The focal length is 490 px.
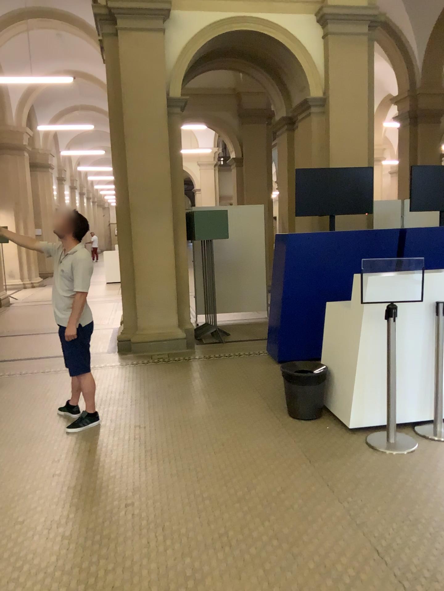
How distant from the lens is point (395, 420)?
3.70 m

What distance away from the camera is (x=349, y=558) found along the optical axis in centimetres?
225

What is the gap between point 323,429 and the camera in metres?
3.69

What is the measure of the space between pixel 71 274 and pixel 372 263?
2234mm

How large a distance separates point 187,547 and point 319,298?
230cm

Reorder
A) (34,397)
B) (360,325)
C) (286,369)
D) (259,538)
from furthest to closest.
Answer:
(34,397) > (286,369) > (360,325) > (259,538)

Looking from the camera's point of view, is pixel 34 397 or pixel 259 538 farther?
pixel 34 397

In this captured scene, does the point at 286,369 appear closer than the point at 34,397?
Yes

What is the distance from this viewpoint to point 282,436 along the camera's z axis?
3.58 meters

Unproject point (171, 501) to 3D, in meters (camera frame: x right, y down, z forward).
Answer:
(-0.29, 1.17, 2.77)

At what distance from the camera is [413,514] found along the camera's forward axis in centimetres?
257

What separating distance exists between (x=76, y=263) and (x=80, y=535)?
1.97m

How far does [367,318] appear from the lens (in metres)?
3.49

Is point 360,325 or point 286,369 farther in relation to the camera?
point 286,369

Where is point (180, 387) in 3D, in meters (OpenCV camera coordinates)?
(-0.41, 0.92, 4.78)

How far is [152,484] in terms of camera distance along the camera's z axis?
296 cm

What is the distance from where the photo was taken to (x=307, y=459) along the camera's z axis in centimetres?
321

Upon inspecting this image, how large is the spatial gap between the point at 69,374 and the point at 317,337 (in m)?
2.05

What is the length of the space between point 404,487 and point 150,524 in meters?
1.46

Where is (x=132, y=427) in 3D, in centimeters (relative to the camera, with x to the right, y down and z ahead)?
(-72, 105, 386)

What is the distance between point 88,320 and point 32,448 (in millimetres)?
1011

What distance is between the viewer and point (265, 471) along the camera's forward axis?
307 cm

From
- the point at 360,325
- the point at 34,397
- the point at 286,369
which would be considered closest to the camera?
the point at 360,325
